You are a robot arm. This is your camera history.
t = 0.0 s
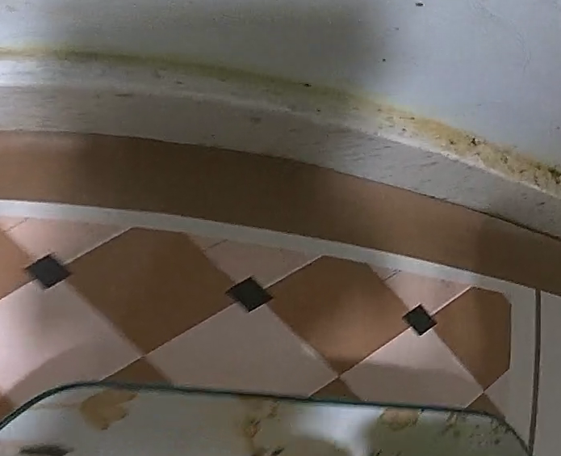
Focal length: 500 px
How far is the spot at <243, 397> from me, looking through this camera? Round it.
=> Roughly 17 centimetres
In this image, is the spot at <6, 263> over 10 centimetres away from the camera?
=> Yes
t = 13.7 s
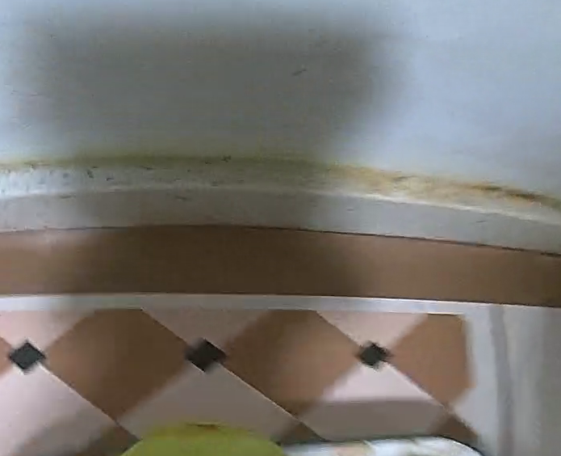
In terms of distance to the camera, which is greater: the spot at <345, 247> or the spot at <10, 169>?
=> The spot at <345, 247>
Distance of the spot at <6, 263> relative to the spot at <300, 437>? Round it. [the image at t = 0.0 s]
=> Roughly 14 centimetres
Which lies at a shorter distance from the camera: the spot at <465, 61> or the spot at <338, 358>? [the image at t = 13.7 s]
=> The spot at <465, 61>
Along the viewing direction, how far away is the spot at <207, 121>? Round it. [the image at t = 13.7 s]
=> Roughly 18 centimetres
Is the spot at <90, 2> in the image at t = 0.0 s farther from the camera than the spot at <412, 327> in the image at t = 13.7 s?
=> No
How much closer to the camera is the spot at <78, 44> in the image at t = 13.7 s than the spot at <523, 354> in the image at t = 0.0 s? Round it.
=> 11 centimetres
